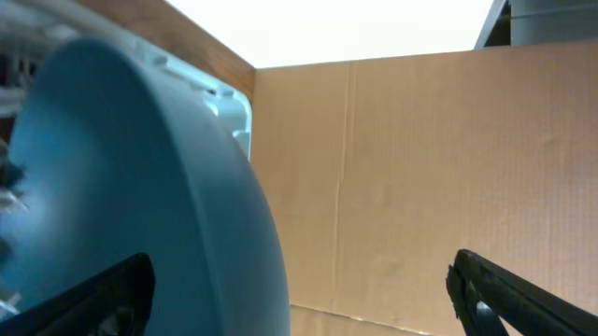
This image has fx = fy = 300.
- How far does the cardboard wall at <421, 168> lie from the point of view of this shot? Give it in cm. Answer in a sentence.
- Seen from the camera, the cardboard wall at <421, 168> lies at a depth of 43.9 cm.
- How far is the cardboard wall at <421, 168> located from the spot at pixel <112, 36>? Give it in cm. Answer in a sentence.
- Between the cardboard wall at <421, 168> and the spot at pixel <112, 36>, the distance is 39.7 cm.
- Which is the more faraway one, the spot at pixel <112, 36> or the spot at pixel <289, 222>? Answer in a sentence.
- Of the spot at pixel <112, 36> and the spot at pixel <289, 222>, the more distant from the viewpoint is the spot at pixel <289, 222>.
